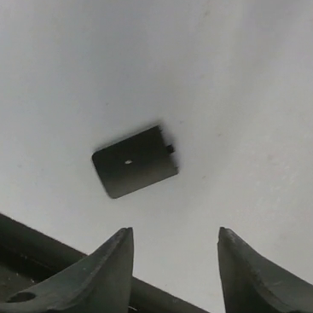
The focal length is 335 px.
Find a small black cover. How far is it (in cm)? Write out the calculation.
Pixel: (136, 161)
Opposite edges: (99, 177), (173, 146)
Apparent size = sqrt((173 - 99)**2 + (177 - 146)**2) = 80 px
Actual size ~ 6.0 cm
Distance = focal length * actual size / apparent size = 335 * 6.0 / 80 = 25.1 cm
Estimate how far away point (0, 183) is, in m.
0.260
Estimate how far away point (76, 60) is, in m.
0.234
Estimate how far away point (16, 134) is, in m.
0.249
